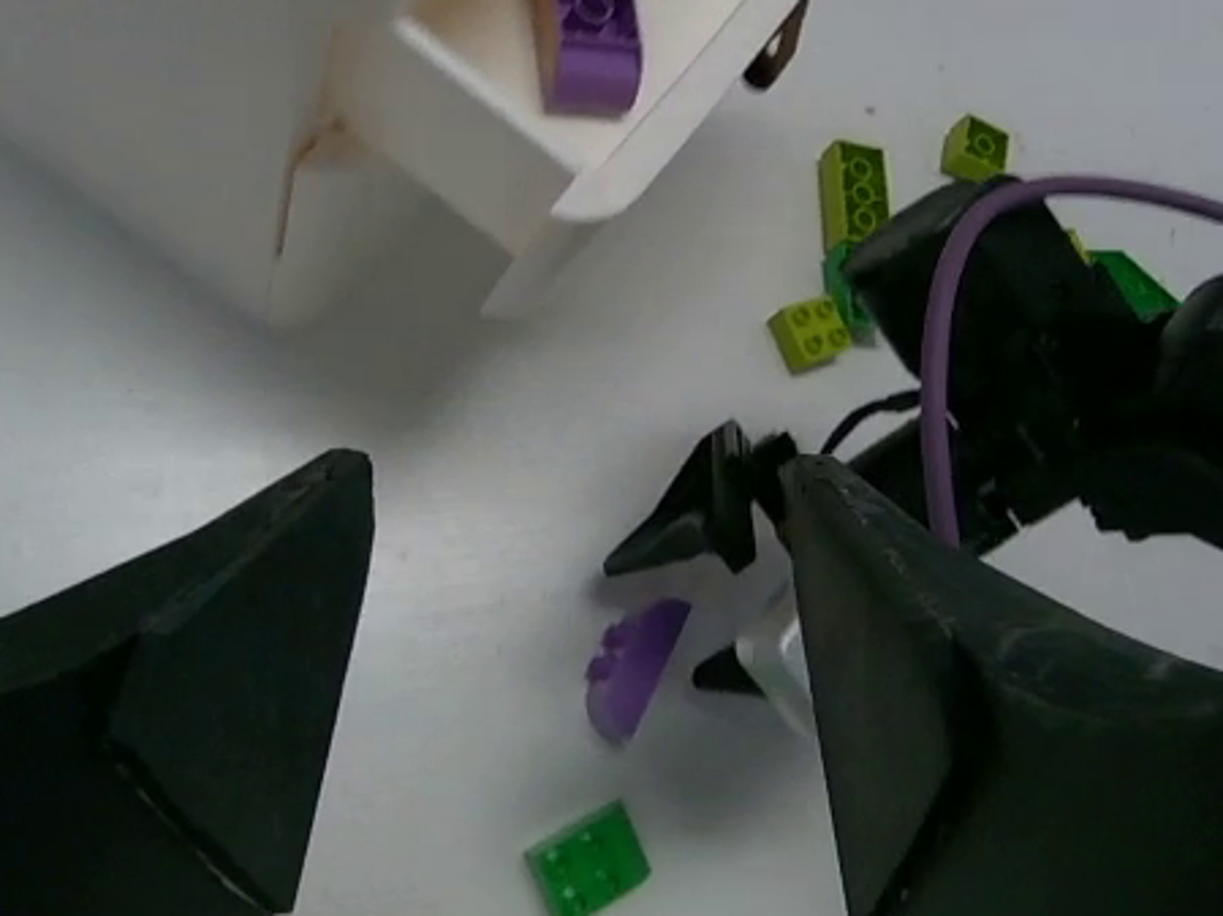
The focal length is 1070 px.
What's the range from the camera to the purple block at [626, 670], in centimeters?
The purple block at [626, 670] has a depth from the camera of 45.3 centimeters.

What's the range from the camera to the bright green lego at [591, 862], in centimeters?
The bright green lego at [591, 862] has a depth from the camera of 43.3 centimeters.

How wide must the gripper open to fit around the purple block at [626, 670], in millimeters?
In reality, the purple block at [626, 670] is 30 millimeters wide.

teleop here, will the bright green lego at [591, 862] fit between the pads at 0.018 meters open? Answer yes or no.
no

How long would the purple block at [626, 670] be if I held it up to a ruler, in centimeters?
The longest side of the purple block at [626, 670] is approximately 6.1 centimeters.

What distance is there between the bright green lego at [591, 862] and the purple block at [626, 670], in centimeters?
The bright green lego at [591, 862] and the purple block at [626, 670] sit about 7.7 centimeters from each other.

